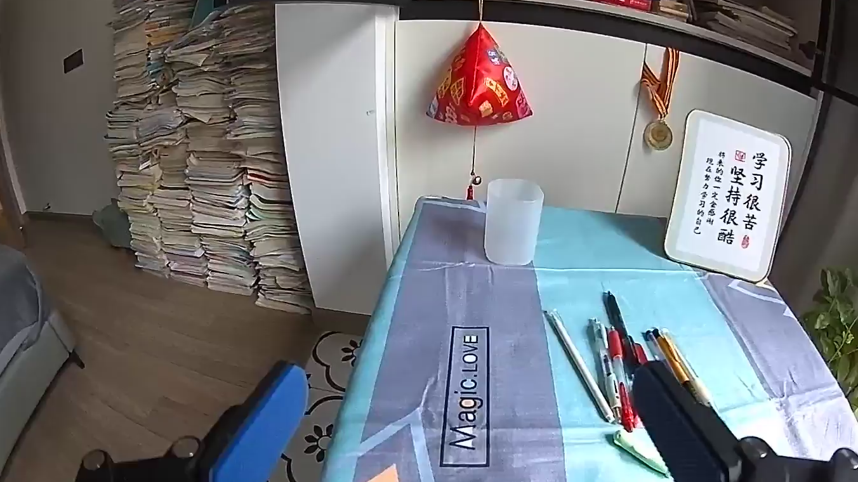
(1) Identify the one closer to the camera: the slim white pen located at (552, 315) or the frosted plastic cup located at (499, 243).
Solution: The slim white pen
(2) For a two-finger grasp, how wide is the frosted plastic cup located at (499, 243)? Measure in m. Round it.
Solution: 0.07 meters
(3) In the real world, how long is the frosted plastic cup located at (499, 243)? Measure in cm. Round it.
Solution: 12 centimeters
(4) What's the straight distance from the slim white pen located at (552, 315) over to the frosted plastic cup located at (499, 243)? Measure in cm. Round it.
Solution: 12 centimeters
